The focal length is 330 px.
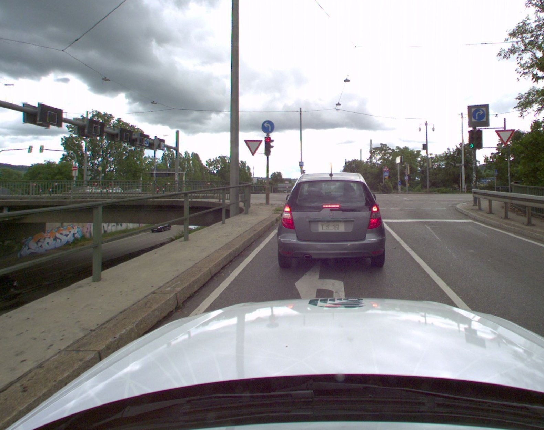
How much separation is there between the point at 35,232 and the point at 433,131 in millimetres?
44786

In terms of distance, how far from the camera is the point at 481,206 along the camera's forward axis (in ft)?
43.0

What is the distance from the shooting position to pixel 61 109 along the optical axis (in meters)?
25.5

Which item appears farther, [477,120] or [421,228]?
[477,120]

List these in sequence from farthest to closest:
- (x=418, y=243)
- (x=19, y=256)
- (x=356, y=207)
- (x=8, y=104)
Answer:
1. (x=19, y=256)
2. (x=8, y=104)
3. (x=418, y=243)
4. (x=356, y=207)

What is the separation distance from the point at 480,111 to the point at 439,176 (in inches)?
1452

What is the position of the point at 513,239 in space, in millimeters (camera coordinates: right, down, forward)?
(5513, 608, 6883)

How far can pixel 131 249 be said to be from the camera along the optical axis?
44.7 m

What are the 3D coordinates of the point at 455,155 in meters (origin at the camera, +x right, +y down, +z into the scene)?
(27.39, -8.45, 45.11)

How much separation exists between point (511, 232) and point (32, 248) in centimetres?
4877

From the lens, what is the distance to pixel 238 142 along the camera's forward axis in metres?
12.1

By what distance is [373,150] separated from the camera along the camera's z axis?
238 feet

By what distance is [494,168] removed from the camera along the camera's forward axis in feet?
145

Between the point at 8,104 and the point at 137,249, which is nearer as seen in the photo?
the point at 8,104

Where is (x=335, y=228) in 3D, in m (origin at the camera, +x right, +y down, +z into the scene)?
(1.02, 0.20, 5.12)

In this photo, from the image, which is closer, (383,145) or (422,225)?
(422,225)

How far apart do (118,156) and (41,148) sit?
105 ft

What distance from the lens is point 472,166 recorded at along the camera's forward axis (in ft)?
146

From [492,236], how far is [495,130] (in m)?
8.78

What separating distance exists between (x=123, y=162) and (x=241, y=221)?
7842 centimetres

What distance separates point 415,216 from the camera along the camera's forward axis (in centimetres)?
1144

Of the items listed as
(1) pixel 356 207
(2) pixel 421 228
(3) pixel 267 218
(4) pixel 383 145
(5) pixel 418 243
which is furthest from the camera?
(4) pixel 383 145

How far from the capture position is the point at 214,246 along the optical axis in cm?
674
